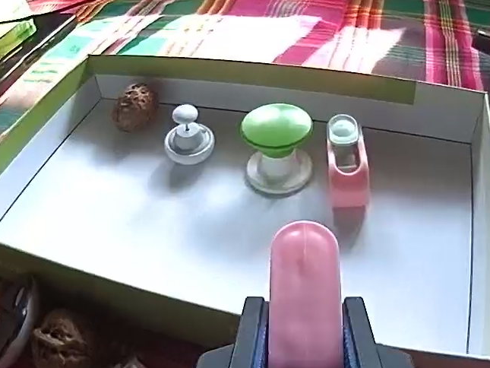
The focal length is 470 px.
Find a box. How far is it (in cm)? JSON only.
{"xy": [80, 203], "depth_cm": 22.7}
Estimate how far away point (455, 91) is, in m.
0.23
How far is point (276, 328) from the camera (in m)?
0.11
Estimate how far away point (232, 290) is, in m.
0.19
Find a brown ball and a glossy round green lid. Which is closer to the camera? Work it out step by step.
Brown ball: pixel (134, 110), depth ≈ 24.9 cm
Glossy round green lid: pixel (273, 128), depth ≈ 21.4 cm
Compare the depths: 21.4 < 24.9
Closer to the camera: glossy round green lid
